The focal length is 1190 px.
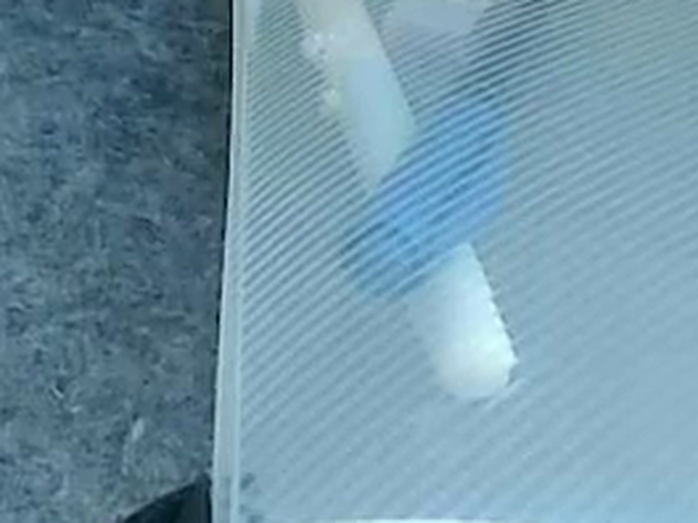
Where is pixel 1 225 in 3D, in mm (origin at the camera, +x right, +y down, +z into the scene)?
(-78, -8, 265)

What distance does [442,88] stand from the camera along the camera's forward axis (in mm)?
238

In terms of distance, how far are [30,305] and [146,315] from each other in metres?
0.027

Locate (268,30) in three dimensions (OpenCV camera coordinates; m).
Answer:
(-0.016, -0.046, 0.243)

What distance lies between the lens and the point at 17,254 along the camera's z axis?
0.265 m

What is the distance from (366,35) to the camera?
23.9 centimetres

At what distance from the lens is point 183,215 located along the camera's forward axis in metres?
0.267

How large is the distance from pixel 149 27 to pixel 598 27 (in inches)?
3.76

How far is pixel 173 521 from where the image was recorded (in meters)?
0.131

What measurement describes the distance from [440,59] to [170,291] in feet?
0.258

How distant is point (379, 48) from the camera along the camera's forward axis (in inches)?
9.42

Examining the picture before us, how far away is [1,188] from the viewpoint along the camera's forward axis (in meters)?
0.265

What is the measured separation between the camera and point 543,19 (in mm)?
250

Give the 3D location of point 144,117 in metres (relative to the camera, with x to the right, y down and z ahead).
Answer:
(-0.046, -0.032, 0.266)

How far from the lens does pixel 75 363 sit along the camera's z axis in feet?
0.875

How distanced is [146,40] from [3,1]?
33mm
